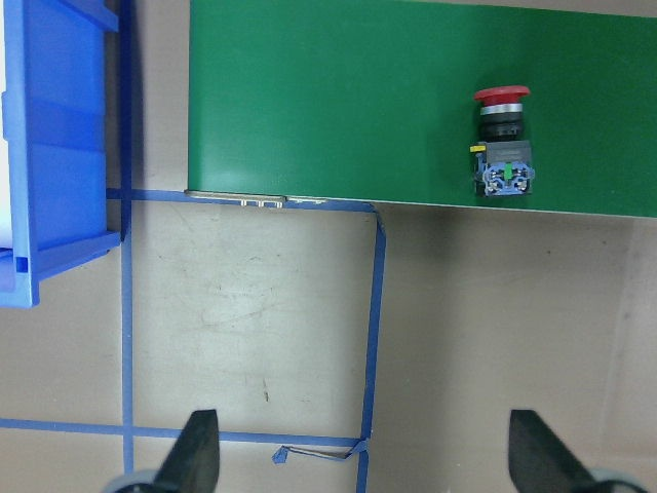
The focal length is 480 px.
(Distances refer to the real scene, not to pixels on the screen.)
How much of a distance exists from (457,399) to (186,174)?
343 mm

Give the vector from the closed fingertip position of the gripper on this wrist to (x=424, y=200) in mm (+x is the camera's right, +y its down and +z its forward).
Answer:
(61, -95, 217)

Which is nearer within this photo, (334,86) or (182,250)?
(334,86)

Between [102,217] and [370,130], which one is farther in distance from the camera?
[102,217]

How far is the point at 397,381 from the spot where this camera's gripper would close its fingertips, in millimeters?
328

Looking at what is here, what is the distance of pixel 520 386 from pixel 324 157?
0.996ft

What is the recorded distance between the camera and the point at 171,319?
1.524 feet

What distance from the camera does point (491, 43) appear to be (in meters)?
0.361

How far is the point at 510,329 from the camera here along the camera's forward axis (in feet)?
1.530

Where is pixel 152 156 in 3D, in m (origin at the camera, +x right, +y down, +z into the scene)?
(-0.165, -0.085, 0.439)

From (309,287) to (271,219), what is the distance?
7.5 centimetres

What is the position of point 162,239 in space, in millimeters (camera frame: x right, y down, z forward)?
(-160, -8, 452)

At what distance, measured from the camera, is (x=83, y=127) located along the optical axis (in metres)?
0.392

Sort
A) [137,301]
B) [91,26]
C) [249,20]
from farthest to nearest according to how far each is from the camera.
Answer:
1. [137,301]
2. [91,26]
3. [249,20]

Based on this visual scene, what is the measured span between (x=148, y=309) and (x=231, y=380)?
4.22 inches

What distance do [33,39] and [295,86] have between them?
7.03 inches

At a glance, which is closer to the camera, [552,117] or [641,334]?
[552,117]

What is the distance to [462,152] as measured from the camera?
373 mm

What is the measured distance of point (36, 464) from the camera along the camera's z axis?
48.8 cm

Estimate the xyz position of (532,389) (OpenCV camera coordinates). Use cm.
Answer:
(20.1, 14.1, 47.6)

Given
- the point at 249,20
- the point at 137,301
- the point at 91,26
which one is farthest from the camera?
the point at 137,301

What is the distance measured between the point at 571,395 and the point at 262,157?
38.2cm

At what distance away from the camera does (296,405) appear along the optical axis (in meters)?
0.479

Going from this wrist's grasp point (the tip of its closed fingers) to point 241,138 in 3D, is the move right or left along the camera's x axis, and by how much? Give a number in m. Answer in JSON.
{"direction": "left", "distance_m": 0.082}

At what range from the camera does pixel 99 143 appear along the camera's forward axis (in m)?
0.424

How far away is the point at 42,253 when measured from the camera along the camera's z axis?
13.04 inches

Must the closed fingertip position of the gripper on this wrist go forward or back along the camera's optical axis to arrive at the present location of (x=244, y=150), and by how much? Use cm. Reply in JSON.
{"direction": "forward", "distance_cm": 21.1}
